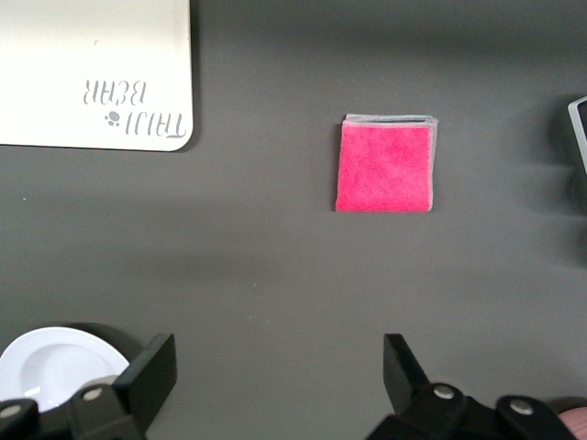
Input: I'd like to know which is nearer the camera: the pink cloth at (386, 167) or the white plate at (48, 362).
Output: pink cloth
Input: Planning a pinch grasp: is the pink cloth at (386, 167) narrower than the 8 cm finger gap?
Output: nope
